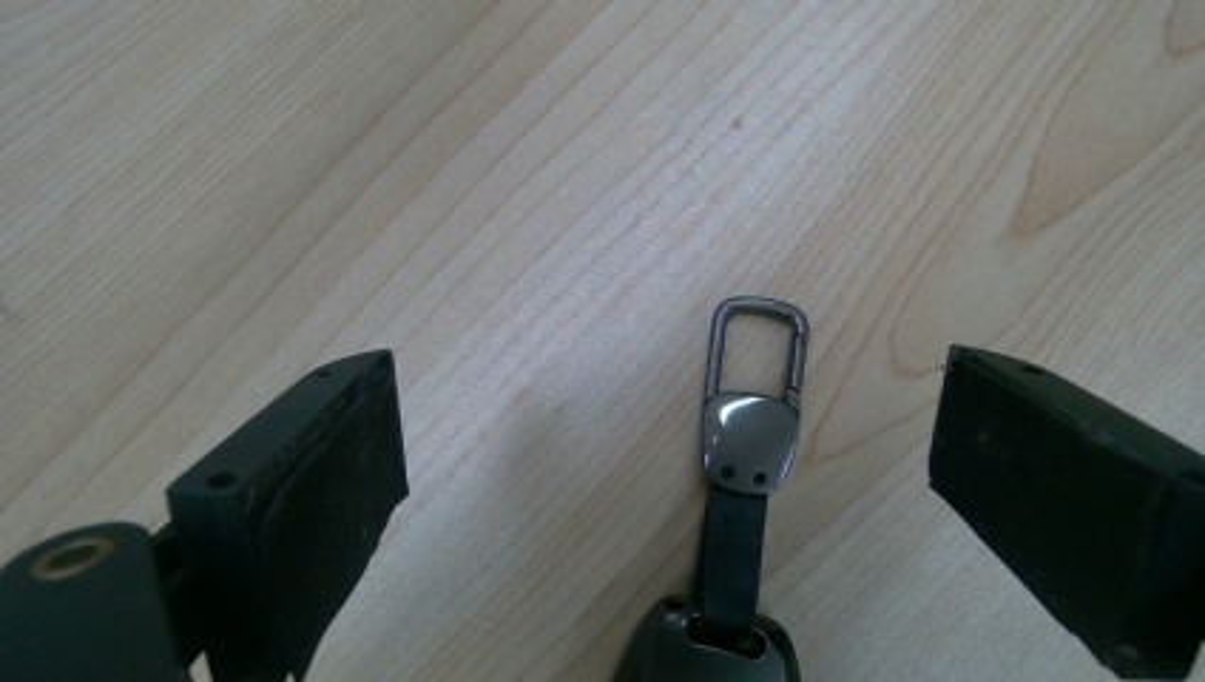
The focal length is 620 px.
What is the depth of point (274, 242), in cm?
15.4
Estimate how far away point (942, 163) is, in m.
0.144
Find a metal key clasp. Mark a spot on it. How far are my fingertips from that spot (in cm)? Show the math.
Where the fingertips would meet: pixel (655, 382), depth ≈ 11.4 cm
Metal key clasp: pixel (751, 419), depth ≈ 13.4 cm
Ahead = object depth - fingertip depth = 13.4 - 11.4 = 2.0 cm
Right of the fingertips ≈ 2.3 cm
Down from the fingertips ≈ 0.9 cm
Distance = sqrt(ahead^2 + right^2 + down^2) = sqrt(2.0^2 + 2.3^2 + 0.9^2) = 3.2 cm
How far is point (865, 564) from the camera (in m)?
0.135
